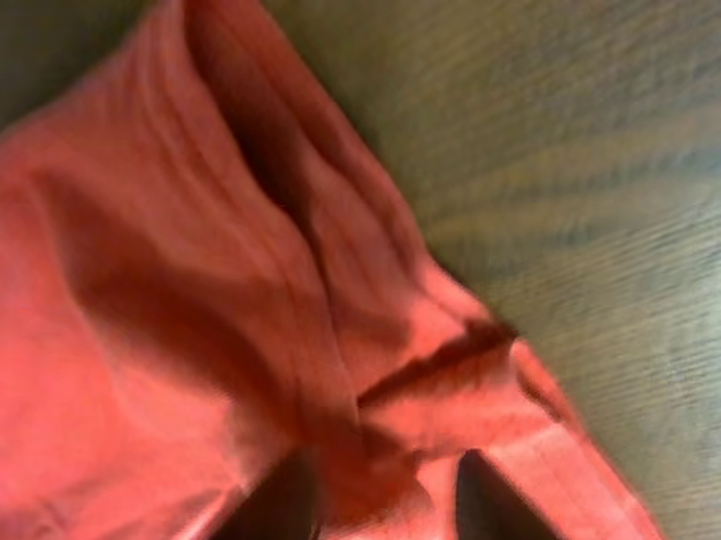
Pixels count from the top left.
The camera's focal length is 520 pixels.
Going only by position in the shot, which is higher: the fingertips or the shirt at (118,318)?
the shirt at (118,318)
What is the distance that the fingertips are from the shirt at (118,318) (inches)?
3.3 in
